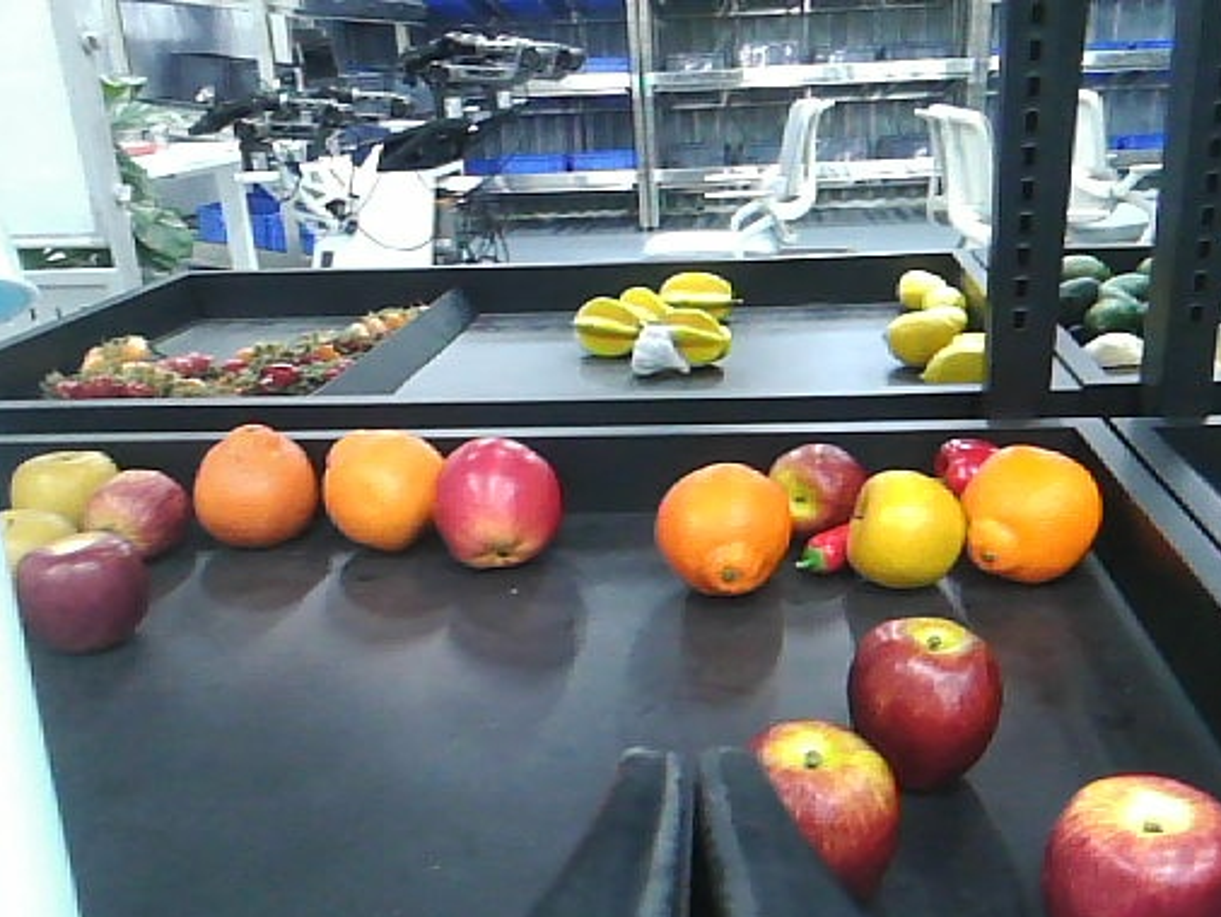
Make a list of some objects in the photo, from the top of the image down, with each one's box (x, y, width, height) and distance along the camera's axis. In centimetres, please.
orange fruit: [193, 422, 126, 126]; 93.3 cm
orange fruit: [323, 430, 121, 123]; 91.2 cm
red apple: [432, 437, 130, 133]; 87.2 cm
red apple: [934, 437, 65, 58]; 90.9 cm
red apple: [767, 442, 102, 94]; 89.6 cm
orange fruit: [960, 444, 143, 140]; 80.6 cm
orange fruit: [656, 461, 135, 135]; 80.9 cm
red apple: [82, 468, 109, 92]; 93.7 cm
yellow lemon: [847, 468, 118, 121]; 80.4 cm
red chili pepper: [796, 521, 53, 53]; 85.9 cm
red apple: [14, 531, 136, 123]; 77.2 cm
red apple: [847, 615, 154, 174]; 57.7 cm
red apple: [750, 719, 150, 181]; 49.1 cm

